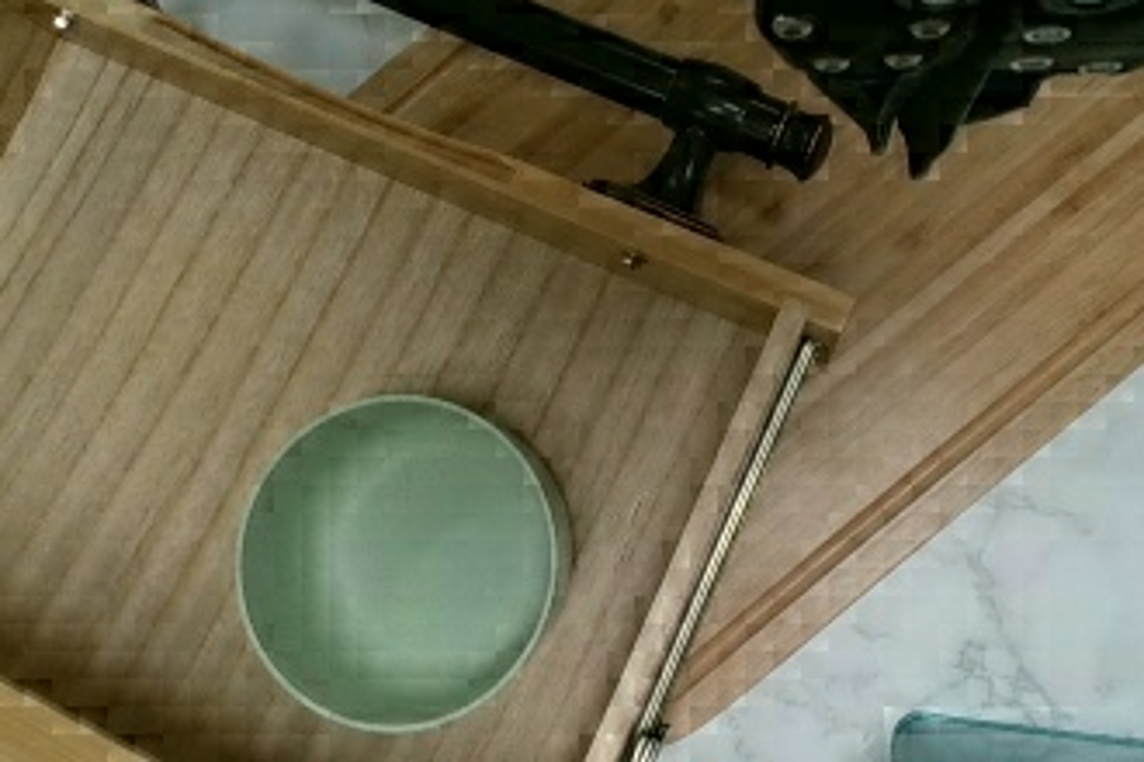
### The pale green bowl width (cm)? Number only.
11.6

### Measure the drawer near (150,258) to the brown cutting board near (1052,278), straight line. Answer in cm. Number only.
36.7

